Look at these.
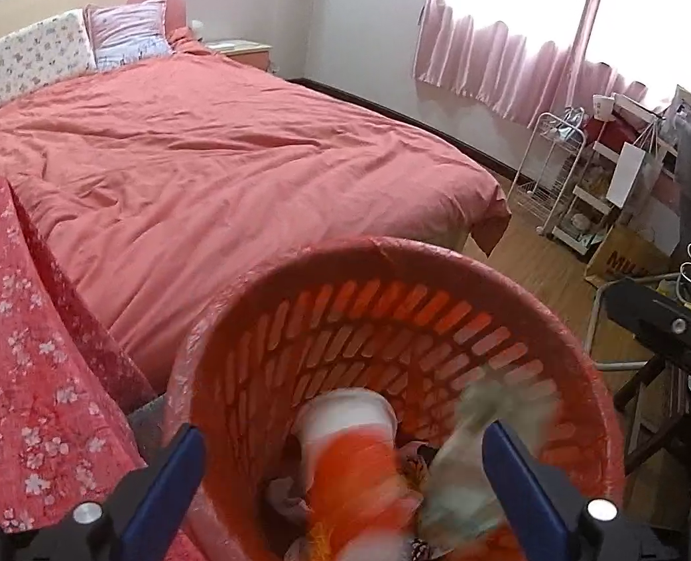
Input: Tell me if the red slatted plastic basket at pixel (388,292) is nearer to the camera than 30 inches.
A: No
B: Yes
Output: B
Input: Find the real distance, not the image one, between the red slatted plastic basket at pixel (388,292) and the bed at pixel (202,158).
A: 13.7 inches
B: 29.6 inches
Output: B
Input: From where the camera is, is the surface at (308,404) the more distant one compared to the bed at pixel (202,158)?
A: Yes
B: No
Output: B
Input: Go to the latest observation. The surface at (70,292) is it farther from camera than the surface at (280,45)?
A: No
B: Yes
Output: A
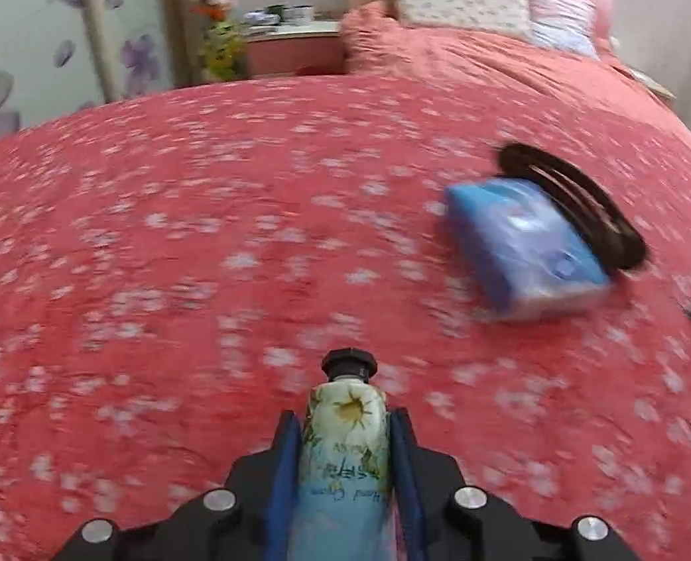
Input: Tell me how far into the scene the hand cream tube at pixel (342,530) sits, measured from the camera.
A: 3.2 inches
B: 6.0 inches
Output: A
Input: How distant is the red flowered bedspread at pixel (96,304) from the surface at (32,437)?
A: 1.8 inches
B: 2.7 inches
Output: B
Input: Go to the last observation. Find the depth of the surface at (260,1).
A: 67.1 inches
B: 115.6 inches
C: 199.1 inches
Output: A
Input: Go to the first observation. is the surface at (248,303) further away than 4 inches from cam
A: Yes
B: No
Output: A
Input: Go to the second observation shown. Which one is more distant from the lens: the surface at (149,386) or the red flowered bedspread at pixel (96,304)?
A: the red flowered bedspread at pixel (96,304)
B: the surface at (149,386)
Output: A
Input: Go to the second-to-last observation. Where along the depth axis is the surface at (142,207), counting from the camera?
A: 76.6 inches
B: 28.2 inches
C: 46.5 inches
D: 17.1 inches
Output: B
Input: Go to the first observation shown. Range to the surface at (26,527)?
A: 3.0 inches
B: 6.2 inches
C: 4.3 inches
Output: C
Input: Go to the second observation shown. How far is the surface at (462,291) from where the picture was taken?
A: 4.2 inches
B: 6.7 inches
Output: B
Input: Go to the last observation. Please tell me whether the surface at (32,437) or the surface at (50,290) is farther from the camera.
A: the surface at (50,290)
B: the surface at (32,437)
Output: A
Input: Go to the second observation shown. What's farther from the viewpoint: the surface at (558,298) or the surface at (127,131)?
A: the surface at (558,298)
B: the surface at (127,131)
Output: B
